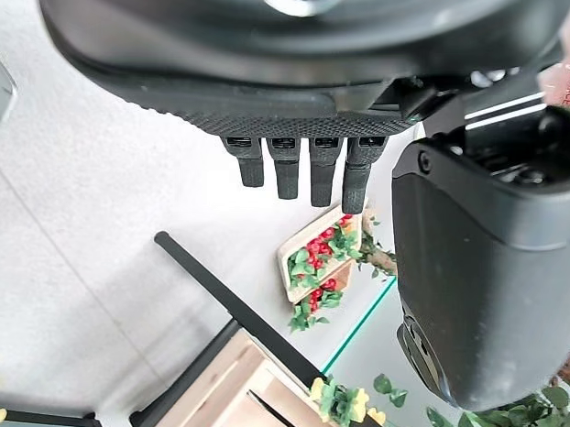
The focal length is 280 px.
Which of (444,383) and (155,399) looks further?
(155,399)

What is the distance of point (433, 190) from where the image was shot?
0.065m

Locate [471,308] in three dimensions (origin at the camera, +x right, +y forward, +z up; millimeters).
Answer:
(43, 61, -22)

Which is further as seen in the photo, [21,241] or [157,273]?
[157,273]

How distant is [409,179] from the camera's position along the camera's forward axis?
0.244 ft

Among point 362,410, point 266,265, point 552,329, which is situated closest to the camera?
point 552,329

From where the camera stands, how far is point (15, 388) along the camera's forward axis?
1.802 ft

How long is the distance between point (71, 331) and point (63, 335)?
15mm

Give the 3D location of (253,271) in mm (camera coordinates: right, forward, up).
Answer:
(-108, 966, -202)

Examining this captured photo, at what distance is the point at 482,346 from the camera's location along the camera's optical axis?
0.062m

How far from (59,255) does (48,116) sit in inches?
9.40

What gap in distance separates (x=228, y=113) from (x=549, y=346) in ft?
0.297

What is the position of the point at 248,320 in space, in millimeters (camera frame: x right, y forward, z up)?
(-63, 485, -187)

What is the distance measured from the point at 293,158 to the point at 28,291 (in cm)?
60.1

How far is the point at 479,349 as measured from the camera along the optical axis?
62 millimetres

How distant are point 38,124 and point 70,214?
0.153 meters

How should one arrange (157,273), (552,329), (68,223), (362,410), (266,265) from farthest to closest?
(266,265) > (157,273) > (68,223) > (362,410) > (552,329)

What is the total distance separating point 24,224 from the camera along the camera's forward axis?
1.527 ft

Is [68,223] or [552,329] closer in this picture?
[552,329]

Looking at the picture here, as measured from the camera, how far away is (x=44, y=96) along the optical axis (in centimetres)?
42.4

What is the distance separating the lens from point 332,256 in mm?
1225

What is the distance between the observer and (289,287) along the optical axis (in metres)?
1.092

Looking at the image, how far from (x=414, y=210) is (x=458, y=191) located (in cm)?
1.7
